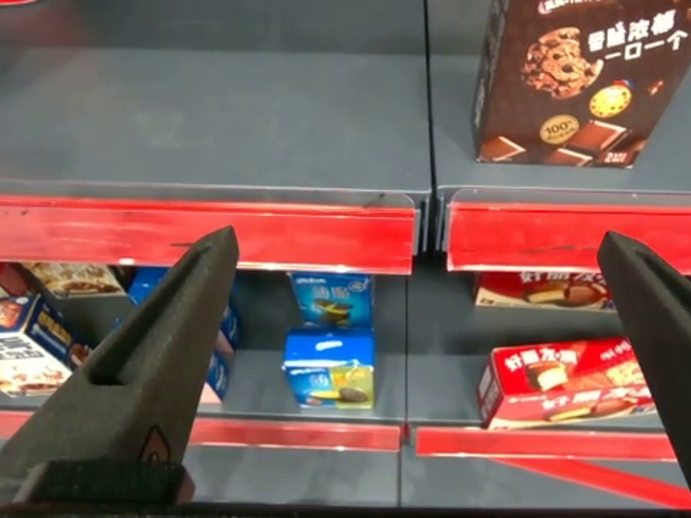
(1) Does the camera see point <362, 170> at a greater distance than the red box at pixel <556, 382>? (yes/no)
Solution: No.
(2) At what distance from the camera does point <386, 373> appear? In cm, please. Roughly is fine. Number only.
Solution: 64
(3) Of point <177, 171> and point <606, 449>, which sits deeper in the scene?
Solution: point <606, 449>
